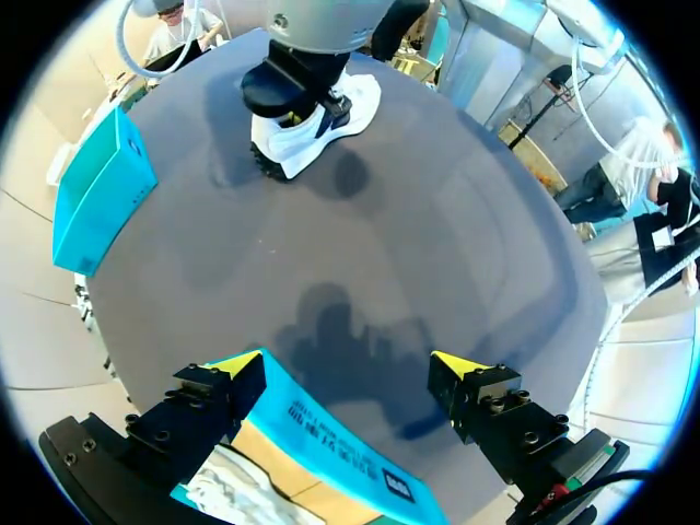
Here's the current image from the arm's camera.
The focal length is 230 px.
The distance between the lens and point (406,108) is 40.1 cm.
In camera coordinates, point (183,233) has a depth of 32.3 cm.
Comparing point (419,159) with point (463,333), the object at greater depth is point (419,159).
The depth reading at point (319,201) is 34.2 cm.
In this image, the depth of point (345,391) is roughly 28.3 cm.
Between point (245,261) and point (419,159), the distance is 33.9 cm.
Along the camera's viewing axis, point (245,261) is 31.7 cm out.
